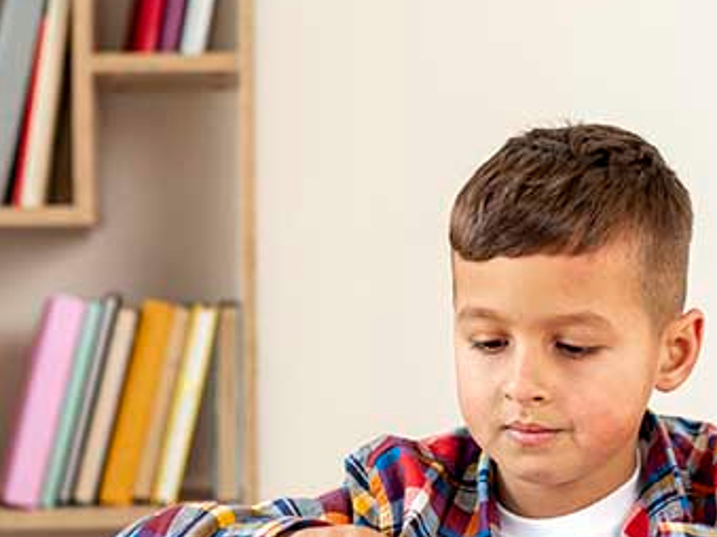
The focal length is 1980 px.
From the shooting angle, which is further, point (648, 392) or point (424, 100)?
point (424, 100)

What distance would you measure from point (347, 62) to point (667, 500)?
118 cm

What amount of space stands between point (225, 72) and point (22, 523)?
2.07ft

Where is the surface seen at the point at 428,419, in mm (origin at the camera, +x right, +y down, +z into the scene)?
(89, 194, 2544)

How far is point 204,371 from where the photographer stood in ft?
8.42

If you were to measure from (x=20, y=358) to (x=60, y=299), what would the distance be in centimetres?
25

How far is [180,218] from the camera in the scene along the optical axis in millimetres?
2785

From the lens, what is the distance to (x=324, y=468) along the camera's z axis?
253 cm

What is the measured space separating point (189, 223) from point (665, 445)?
1390 mm

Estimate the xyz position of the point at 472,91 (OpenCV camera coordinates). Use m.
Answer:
(0.15, -0.23, 2.53)

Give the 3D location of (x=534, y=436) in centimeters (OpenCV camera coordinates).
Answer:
(12, 12, 139)

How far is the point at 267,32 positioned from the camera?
2521 mm

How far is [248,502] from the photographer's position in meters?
2.48

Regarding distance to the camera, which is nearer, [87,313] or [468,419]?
[468,419]

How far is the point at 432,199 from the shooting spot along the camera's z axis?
2.53 meters

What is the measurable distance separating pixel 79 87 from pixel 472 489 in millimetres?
1189

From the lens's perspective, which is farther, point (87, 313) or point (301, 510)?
point (87, 313)

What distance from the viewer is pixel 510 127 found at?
8.30 ft

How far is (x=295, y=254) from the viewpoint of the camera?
8.27ft

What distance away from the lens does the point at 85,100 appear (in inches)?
99.2

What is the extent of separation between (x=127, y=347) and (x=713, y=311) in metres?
0.75
